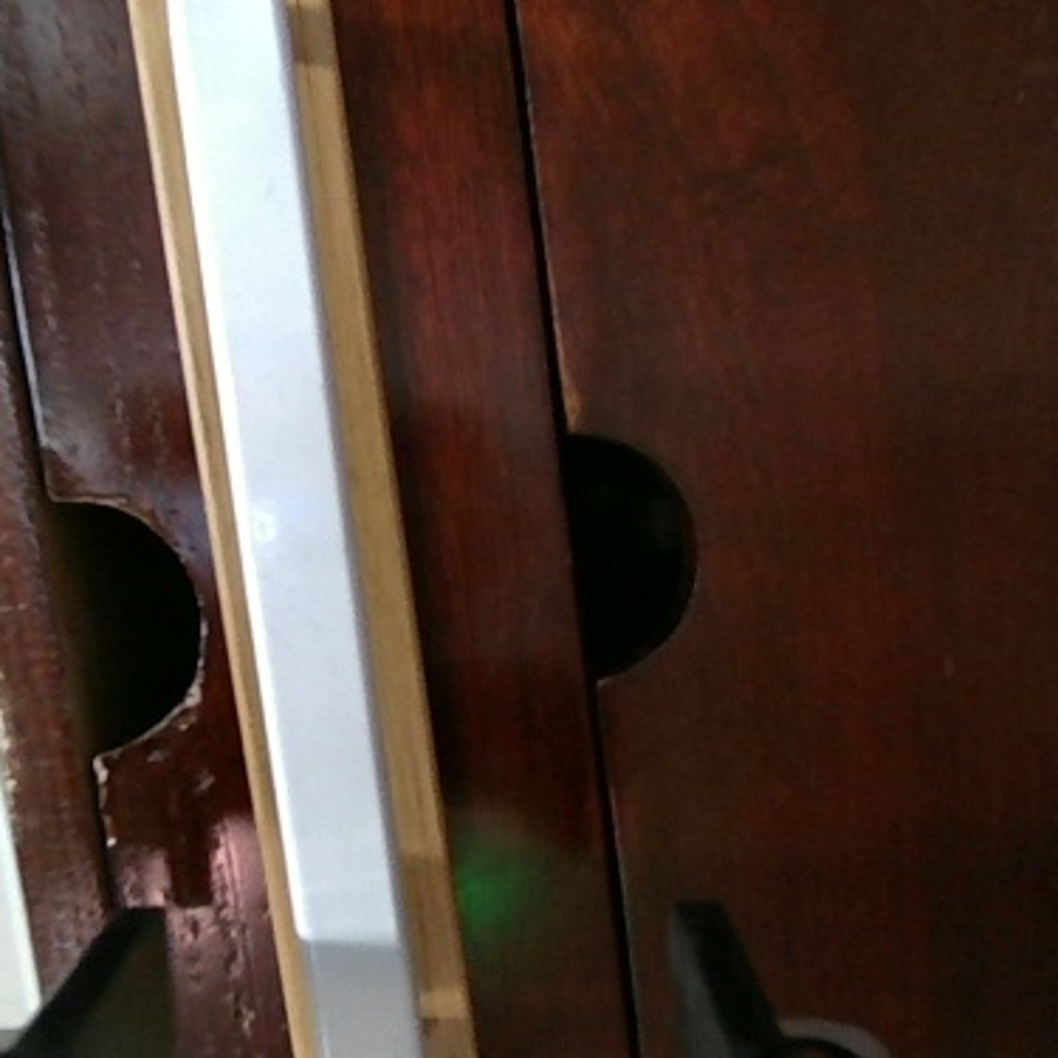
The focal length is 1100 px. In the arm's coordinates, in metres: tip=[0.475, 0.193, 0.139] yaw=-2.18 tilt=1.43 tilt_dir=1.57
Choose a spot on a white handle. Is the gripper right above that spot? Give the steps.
White handle: at (286, 579)
Spot straight below the gripper: (425, 883)
Gap right in the picture ≈ -0.017 m
Gap up in the picture ≈ 0.050 m
Picture right, in the arm's axes = (cos(yaw), sin(yaw)) = (cos(-2.18), sin(-2.18)) = (-0.572, -0.820)
Picture up, in the arm's axes = (-sin(yaw), cos(yaw)) = (0.820, -0.572)
Move = gap right × picture right + gap up × picture up = -0.017 × (-0.572, -0.820) + 0.050 × (0.820, -0.572) = (0.051, -0.015) m
Goal = tip + move = (0.475, 0.193) + (0.051, -0.015) = (0.526, 0.178) m
Distance to move = √(0.051² + (-0.015)²) = 0.053 m
Lined up (within 0.02 m)? 0.053 ≥ 0.02, so no
